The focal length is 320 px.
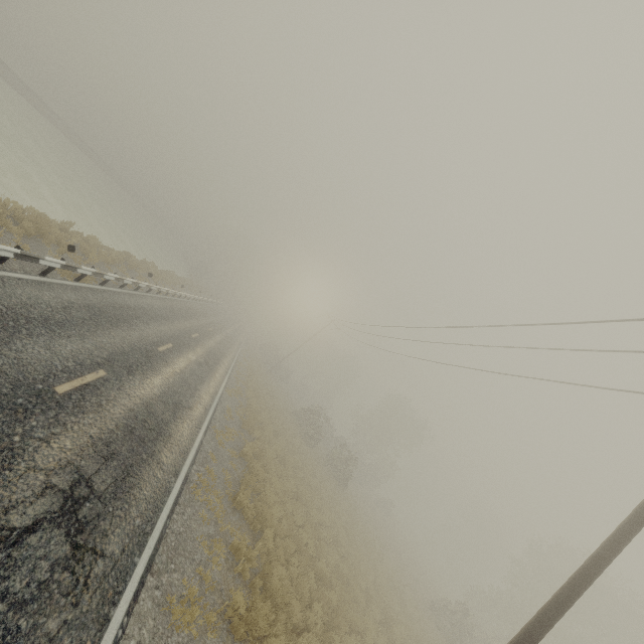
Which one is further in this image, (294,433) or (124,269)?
(294,433)

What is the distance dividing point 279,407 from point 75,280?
23253mm

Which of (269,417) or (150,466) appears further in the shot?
(269,417)

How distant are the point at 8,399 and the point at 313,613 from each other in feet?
32.2

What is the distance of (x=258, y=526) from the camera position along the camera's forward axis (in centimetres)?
1079

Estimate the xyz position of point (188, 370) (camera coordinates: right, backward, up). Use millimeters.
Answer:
(-6557, -15836, -2400)

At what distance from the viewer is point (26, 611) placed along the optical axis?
13.0ft

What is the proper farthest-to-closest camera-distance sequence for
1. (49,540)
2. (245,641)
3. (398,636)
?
(398,636)
(245,641)
(49,540)

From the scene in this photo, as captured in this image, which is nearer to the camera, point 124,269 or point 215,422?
point 215,422

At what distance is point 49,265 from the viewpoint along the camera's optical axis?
981 cm

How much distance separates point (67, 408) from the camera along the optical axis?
694cm

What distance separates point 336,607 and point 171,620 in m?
8.09

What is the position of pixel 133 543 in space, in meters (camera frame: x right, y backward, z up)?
(-3.55, -6.05, -4.17)

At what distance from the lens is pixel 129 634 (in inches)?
197

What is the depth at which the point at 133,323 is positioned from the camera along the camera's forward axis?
45.7 ft

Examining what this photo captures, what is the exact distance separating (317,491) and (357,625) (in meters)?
9.48

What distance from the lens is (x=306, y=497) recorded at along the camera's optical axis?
58.3 feet

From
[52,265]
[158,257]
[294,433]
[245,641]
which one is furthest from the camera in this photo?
[158,257]

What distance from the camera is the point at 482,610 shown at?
105ft

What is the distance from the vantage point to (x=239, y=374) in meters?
28.1
